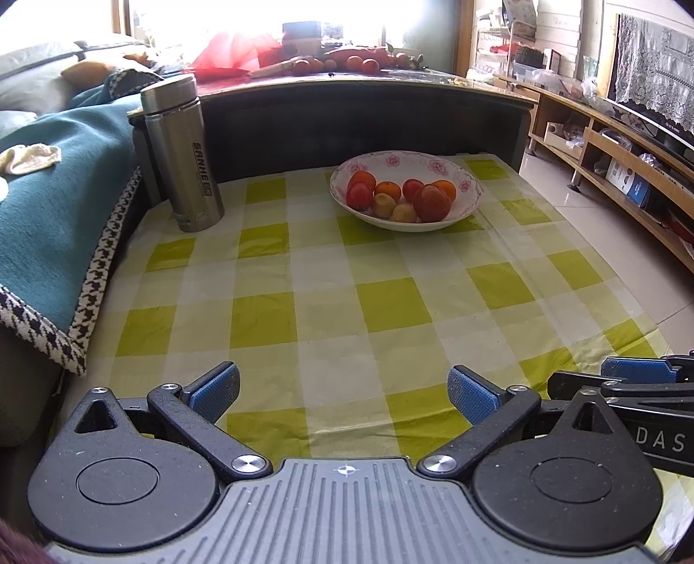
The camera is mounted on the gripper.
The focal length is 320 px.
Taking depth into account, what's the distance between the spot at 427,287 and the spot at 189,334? I get 21.6 centimeters.
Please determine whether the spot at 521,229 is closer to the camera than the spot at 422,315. No
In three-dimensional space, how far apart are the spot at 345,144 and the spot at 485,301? It's about 30.4 centimeters.
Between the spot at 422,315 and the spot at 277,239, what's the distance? Close to 17.6 centimeters.
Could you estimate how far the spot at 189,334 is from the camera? Depth: 25.3 centimeters.
